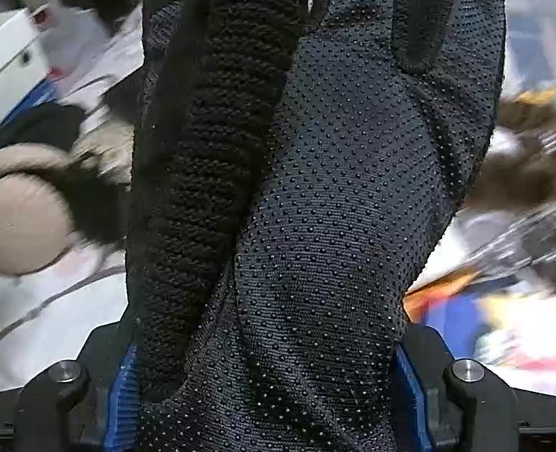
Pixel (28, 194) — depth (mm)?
360 mm.

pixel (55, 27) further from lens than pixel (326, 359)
Yep.

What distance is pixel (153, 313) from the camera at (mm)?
84 mm.

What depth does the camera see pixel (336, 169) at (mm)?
86 mm.

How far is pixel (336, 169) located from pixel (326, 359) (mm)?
37 mm.

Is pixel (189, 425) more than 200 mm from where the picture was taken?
Nope.

